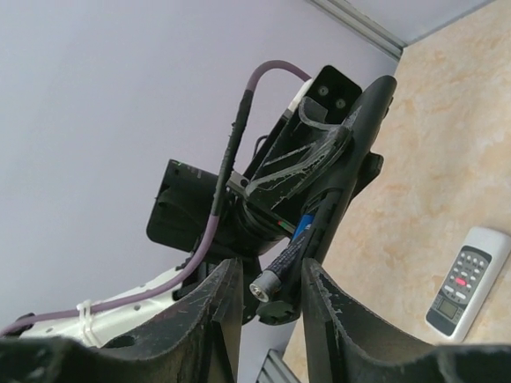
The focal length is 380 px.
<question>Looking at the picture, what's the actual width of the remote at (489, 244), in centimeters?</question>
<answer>About 4.8 centimeters across.</answer>
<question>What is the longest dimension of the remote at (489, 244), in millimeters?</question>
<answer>I'd put the remote at (489, 244) at 130 millimeters.</answer>
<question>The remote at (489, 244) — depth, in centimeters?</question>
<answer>It's roughly 42.1 centimeters from the lens.</answer>
